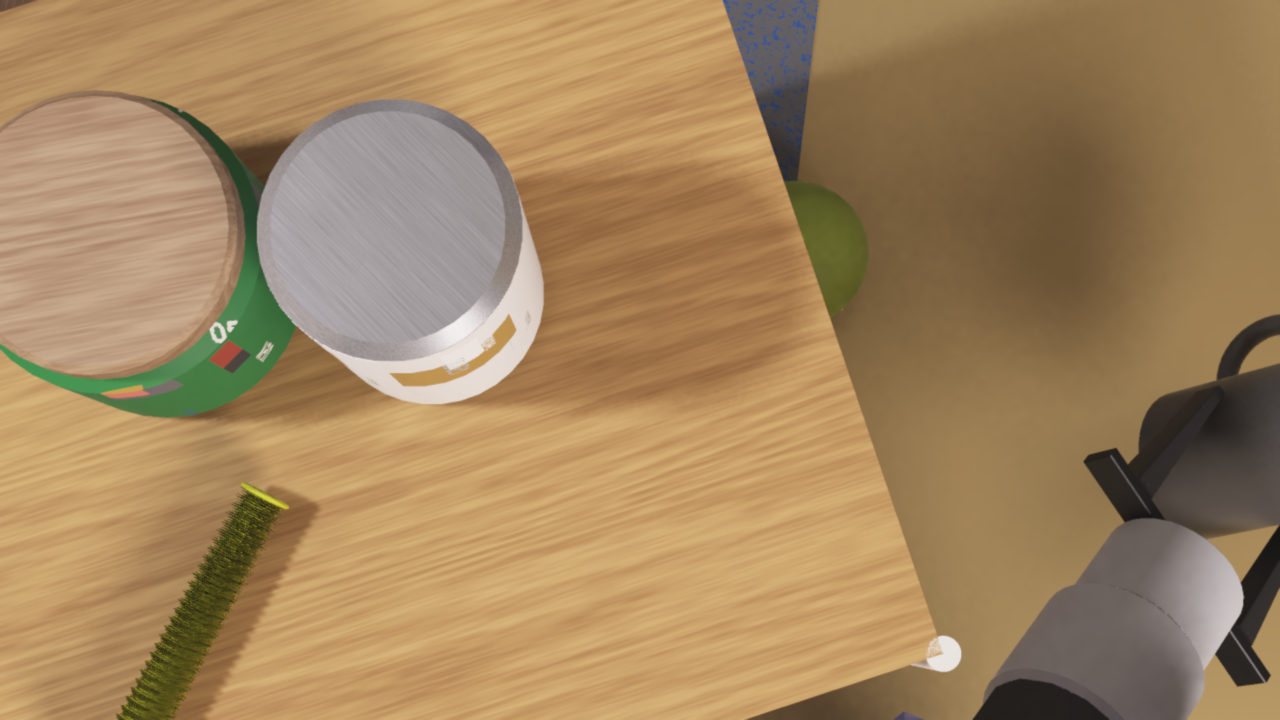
the depth at the jar at pixel (132, 256), in metres? Round it. Answer: It's 0.56m away.
I want to know how far the can at pixel (403, 250) is from the camera. (in metres) Round it. Answer: Roughly 0.54m.
Report the point-to-point distance between the point at (306, 69) and the can at pixel (403, 250). (in metres) Round it. Answer: About 0.15m apart.
Camera-to-bolt at pixel (203, 609) range, in metres? Round it. Answer: 0.63m.
What's the camera depth reading for the point at (306, 69), in metres? Round it. Answer: Close to 0.67m.
Estimate the distance between the camera and the point at (792, 629). (in metres) Round it. Answer: 0.65m from the camera.
